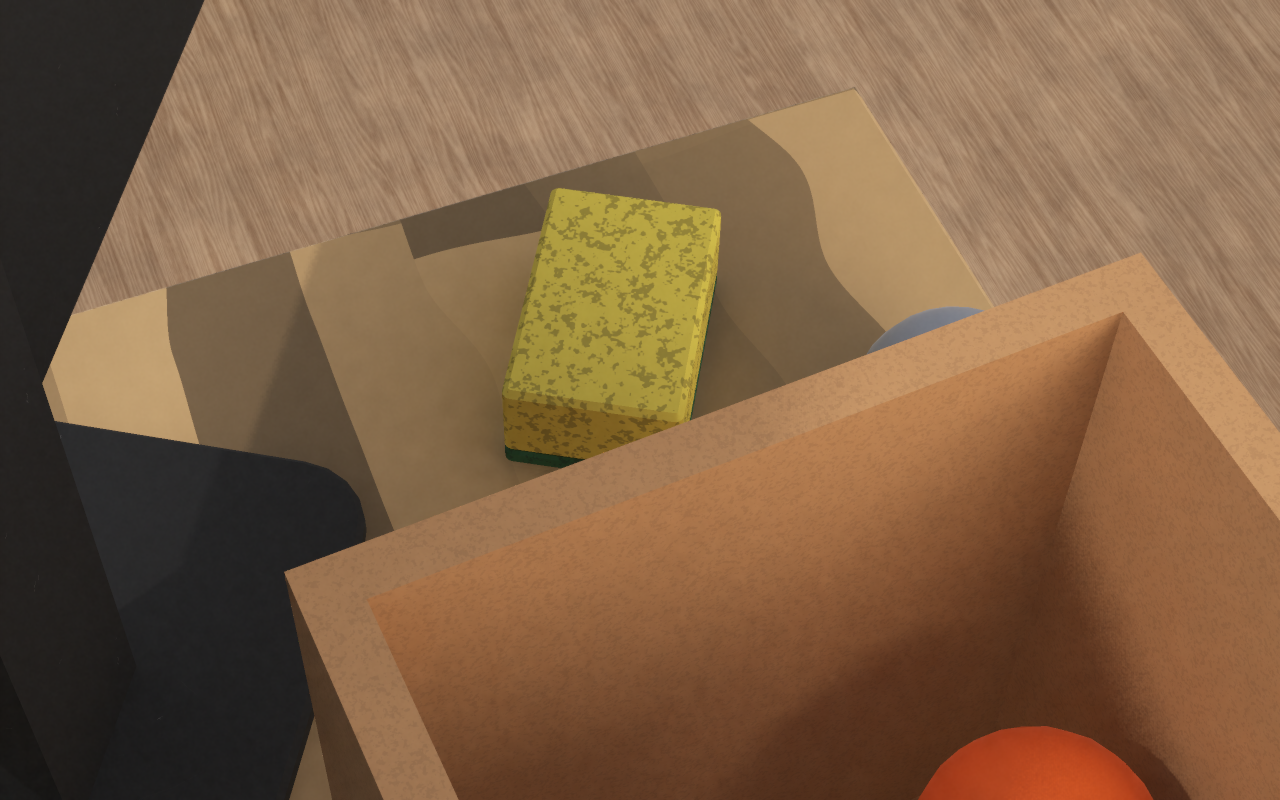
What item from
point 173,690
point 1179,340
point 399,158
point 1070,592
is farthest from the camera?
point 399,158

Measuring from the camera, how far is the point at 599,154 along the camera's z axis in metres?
1.910

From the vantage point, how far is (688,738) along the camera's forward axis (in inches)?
21.88

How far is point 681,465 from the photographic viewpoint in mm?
461

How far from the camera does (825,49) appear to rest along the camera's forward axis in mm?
1988

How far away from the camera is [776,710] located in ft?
1.857

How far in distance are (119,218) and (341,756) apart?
145.9 centimetres

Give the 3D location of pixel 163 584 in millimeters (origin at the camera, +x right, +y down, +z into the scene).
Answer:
(-146, 56, 687)

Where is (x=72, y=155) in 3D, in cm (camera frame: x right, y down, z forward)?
(-15.8, -6.8, 62.5)

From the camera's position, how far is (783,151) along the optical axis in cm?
80.9

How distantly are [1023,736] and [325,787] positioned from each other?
0.747 ft

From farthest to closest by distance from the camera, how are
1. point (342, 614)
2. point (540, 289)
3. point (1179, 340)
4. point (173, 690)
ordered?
point (540, 289)
point (173, 690)
point (1179, 340)
point (342, 614)

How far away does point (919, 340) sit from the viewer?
481 millimetres

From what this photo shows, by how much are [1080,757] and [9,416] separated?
26.5 cm

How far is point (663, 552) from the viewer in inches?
18.84

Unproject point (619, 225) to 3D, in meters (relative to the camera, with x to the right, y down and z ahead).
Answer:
(-0.007, -0.057, 0.739)

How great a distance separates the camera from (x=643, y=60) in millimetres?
1976

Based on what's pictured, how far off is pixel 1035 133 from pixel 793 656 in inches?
57.04

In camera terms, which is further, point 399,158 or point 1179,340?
point 399,158

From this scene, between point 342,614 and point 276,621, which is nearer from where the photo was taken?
point 342,614

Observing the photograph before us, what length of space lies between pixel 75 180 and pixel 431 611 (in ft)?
0.772

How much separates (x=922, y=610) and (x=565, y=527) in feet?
0.454
